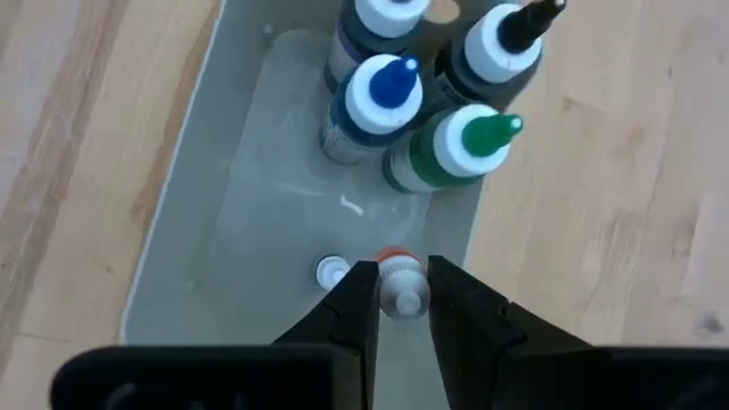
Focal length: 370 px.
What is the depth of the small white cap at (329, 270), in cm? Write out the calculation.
Actual size ≈ 1.8 cm
Opposite edges: (317, 283), (342, 258)
Apparent size = √((342 − 317)² + (283 − 258)²) = 35 px
Distance from the camera = focal length × actual size / apparent size = 370 × 1.8 / 35 = 19.0 cm
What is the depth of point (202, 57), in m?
0.212
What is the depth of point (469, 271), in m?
0.246
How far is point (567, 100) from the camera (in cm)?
26.4
